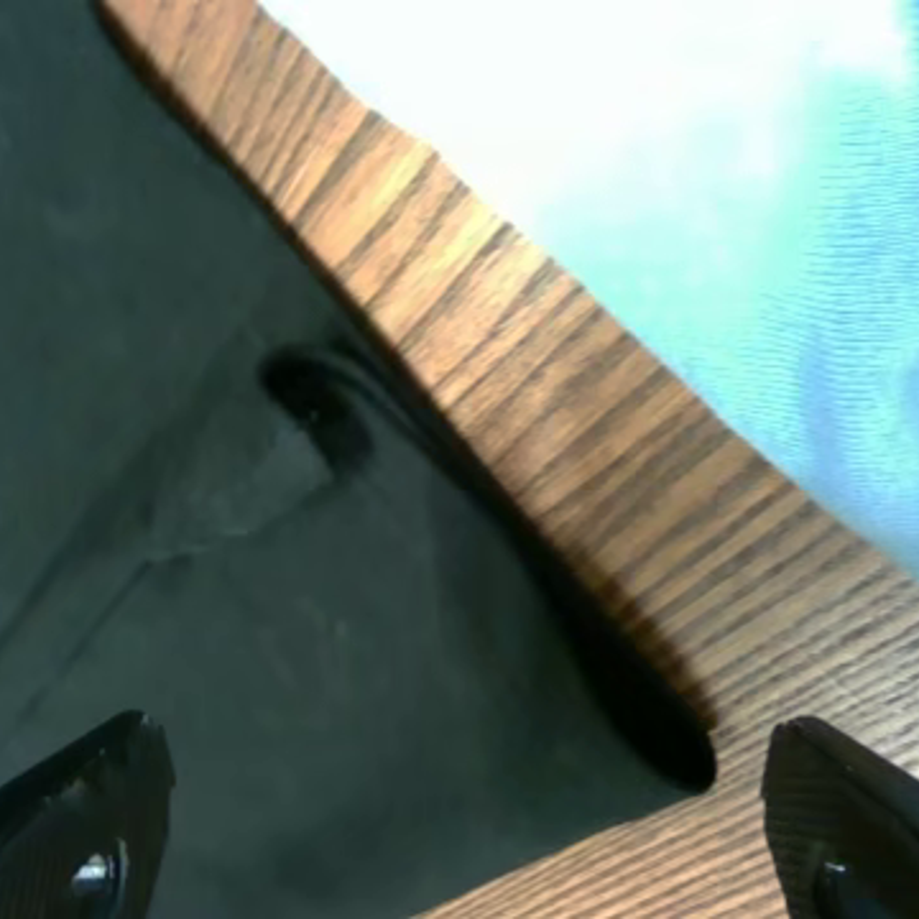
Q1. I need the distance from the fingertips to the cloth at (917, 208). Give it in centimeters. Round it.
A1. About 7 cm.

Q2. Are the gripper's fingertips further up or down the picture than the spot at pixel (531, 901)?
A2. Up.

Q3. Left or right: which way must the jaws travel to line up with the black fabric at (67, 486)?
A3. Left.

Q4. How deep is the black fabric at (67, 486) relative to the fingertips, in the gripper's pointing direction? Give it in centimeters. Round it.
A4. About 10 cm.

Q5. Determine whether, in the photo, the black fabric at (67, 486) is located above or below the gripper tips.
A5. Above.

